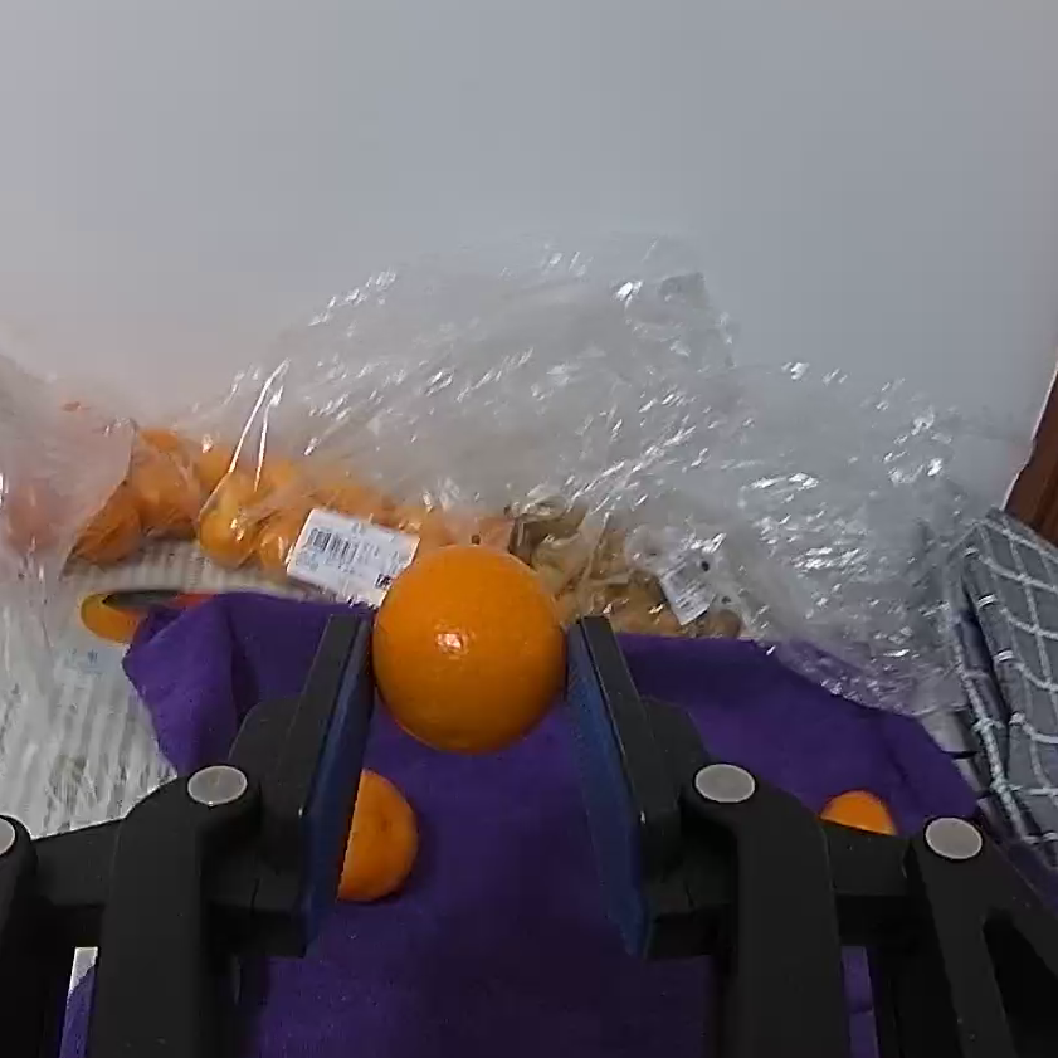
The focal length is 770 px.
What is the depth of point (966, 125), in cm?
47.1
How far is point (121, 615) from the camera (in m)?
0.311
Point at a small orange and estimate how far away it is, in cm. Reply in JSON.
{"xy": [468, 637], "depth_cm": 10.9}
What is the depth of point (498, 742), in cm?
11.0
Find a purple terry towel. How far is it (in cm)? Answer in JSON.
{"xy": [462, 1029], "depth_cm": 17.8}
